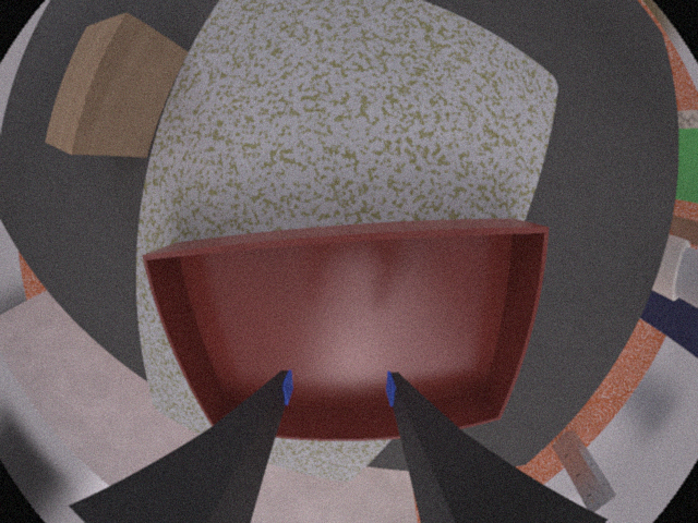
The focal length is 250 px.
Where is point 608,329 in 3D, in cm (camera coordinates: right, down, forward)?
(27.5, 7.2, 15.4)

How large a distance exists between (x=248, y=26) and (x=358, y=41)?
0.076m

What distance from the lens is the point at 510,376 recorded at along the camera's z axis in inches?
5.07

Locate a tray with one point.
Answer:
(353, 318)

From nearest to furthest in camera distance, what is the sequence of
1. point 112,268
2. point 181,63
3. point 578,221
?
point 181,63 < point 578,221 < point 112,268

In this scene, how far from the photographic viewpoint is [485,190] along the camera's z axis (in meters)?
0.129

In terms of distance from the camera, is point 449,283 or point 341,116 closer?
point 341,116

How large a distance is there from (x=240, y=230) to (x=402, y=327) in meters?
0.117

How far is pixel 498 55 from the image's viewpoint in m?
0.102

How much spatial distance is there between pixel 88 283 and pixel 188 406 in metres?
0.170

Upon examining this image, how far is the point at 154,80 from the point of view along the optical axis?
3.71 inches

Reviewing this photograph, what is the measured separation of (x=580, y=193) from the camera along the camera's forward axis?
123mm

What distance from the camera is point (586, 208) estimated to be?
0.413 feet

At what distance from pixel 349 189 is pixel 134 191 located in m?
0.163

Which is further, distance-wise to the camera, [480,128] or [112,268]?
[112,268]

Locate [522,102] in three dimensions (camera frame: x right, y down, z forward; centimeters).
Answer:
(11.3, -10.3, 11.0)

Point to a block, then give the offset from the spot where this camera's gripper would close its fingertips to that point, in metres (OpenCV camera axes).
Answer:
(133, 102), offset (-0.128, -0.156, -0.021)

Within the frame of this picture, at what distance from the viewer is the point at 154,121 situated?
0.116m

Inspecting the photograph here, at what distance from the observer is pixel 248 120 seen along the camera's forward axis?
122 millimetres
